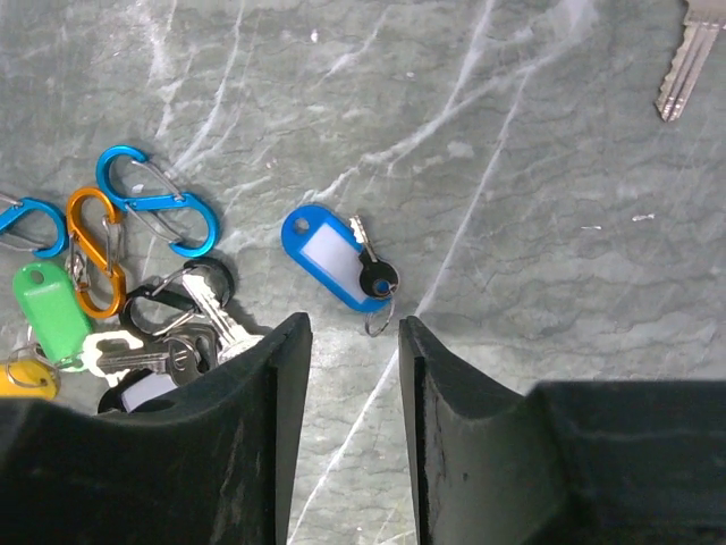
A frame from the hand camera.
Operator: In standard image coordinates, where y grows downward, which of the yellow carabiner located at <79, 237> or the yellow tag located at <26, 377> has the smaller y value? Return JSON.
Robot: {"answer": "the yellow carabiner"}
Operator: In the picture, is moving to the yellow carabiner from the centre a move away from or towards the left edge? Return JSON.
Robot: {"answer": "towards"}
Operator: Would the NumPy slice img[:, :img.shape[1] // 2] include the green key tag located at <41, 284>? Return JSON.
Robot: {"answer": "yes"}
